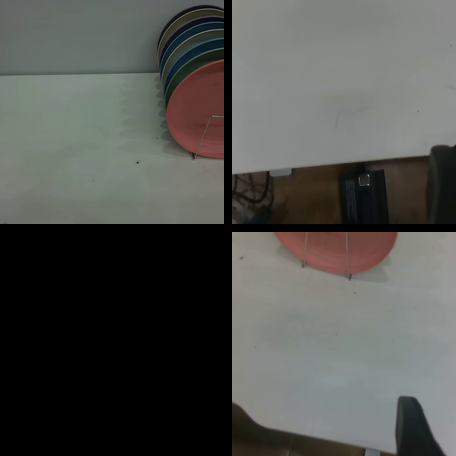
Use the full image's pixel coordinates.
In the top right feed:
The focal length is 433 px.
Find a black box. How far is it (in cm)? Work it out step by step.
Pixel: (362, 208)
Edge pixels: (341, 209), (387, 205)
Apparent size = sqrt((387 - 341)^2 + (209 - 205)^2) = 46 px
Real size ≈ 12.8 cm
Distance = focal length * real size / apparent size = 433 * 12.8 / 46 = 120.5 cm
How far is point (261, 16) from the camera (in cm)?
42.0
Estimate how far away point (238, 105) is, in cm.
40.3
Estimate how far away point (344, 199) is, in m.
1.19
